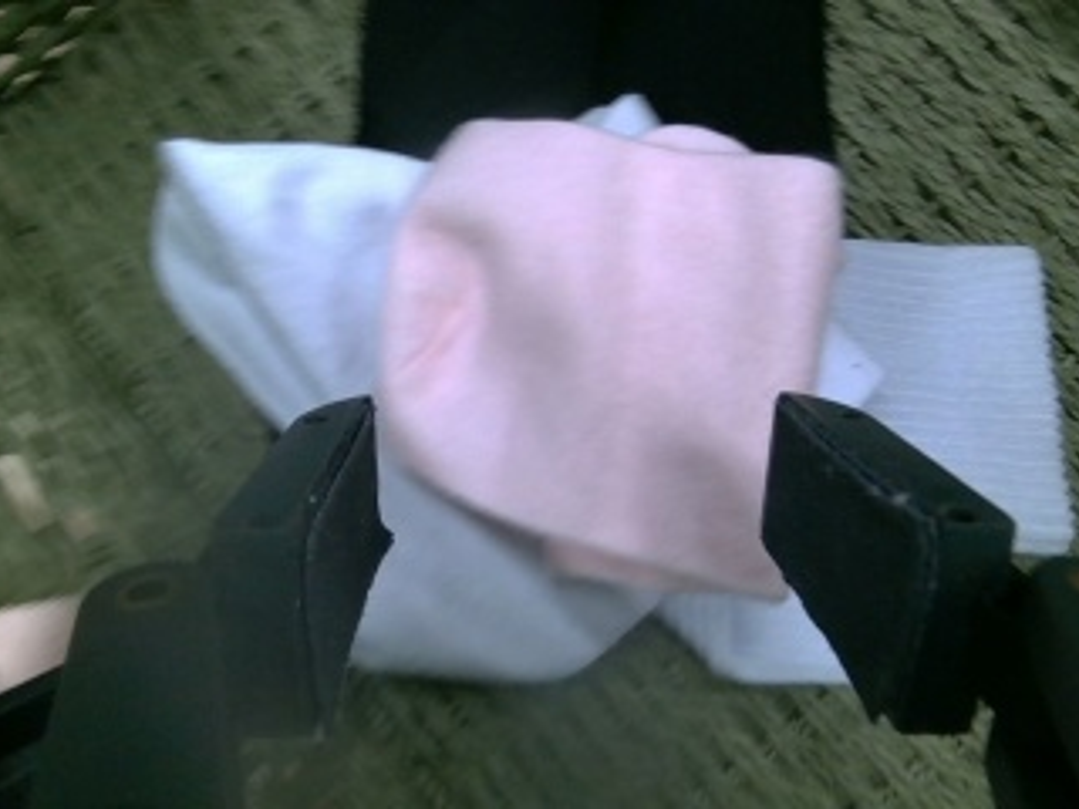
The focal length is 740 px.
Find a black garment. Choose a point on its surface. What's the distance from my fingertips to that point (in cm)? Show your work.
Where the fingertips would meet: at (565, 446), depth: about 11.2 cm
Black garment: at (588, 58), depth: about 18.0 cm
Forward = object depth - fingertip depth = 18.0 - 11.2 = 6.8 cm
Right of the fingertips: about 1.1 cm
Down from the fingertips: about -9.2 cm
Distance = sqrt(forward^2 + right^2 + down^2) = sqrt(6.8^2 + 1.1^2 + (-9.2)^2) = 11.5 cm
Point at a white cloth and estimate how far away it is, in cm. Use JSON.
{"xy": [939, 362], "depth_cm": 16.1}
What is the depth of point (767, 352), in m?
0.138
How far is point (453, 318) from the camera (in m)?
0.154
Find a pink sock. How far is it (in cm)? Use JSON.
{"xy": [611, 362], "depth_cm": 13.9}
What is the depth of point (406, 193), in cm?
16.5
